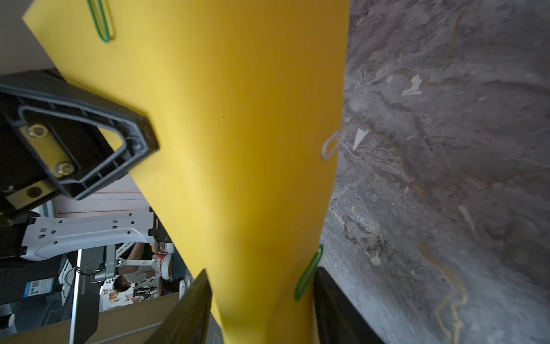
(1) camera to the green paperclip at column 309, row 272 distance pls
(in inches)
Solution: The green paperclip at column 309, row 272 lies at roughly 3.4 inches from the camera.
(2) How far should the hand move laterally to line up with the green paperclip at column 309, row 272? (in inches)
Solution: The off-center distance of the green paperclip at column 309, row 272 from the gripper centerline is 0.8 inches to the right.
